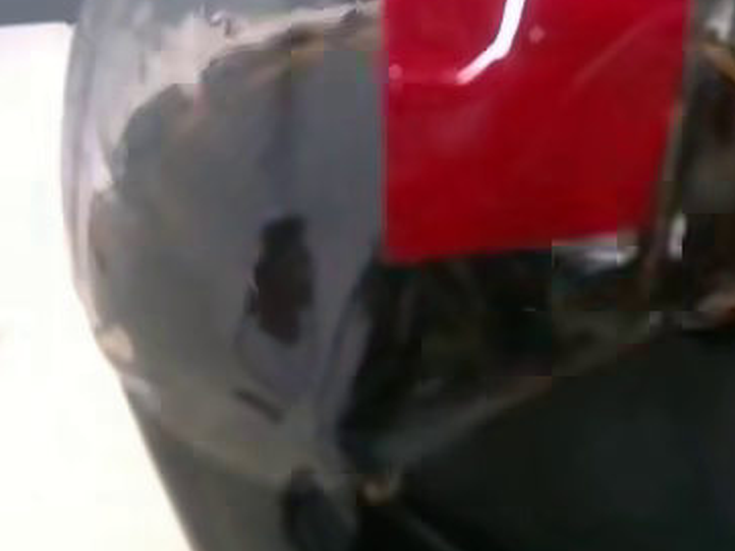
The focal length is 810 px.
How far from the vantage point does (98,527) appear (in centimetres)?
19.8

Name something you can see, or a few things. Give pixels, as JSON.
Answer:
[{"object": "bottle", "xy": [503, 324]}]

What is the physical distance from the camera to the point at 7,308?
0.289 m

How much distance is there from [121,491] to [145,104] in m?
0.101

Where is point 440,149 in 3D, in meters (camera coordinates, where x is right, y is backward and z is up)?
(0.012, -0.126, 0.019)

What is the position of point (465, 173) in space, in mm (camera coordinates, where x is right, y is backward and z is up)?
(15, -125, 16)

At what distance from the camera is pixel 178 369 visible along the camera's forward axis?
0.144 metres

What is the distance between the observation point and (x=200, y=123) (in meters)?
0.143

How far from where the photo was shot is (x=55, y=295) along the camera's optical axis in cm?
29.2

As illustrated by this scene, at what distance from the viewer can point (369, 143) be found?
0.129 meters

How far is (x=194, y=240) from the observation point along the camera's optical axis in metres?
0.141

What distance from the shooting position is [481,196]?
12.5cm
